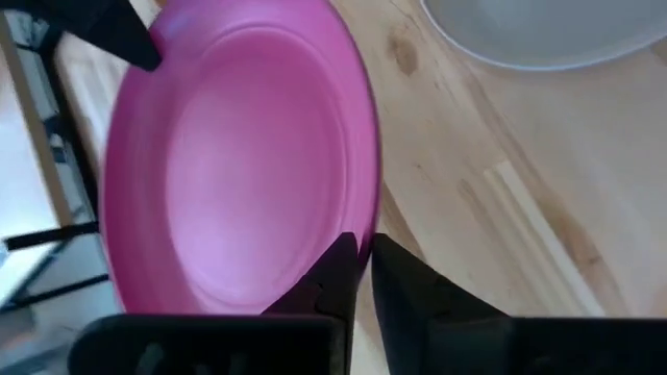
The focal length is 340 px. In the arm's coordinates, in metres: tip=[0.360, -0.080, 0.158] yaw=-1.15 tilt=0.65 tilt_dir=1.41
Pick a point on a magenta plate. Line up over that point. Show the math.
Magenta plate: at (242, 163)
Spot straight below the gripper: (469, 213)
Gap right in the picture ≈ -0.073 m
Gap up in the picture ≈ 0.032 m
Picture right, in the arm's axes = (cos(yaw), sin(yaw)) = (cos(-1.15), sin(-1.15)) = (0.408, -0.913)
Picture up, in the arm's axes = (-sin(yaw), cos(yaw)) = (0.913, 0.408)
Move = gap right × picture right + gap up × picture up = -0.073 × (0.408, -0.913) + 0.032 × (0.913, 0.408) = (-0.001, 0.080) m
New position = tip + move = (0.360, -0.080) + (-0.001, 0.080) = (0.359, 0.000) m
Distance to move = √((-0.001)² + 0.080²) = 0.080 m
Lined up to begin with (within 0.02 m)? 0.080 ≥ 0.02, so no
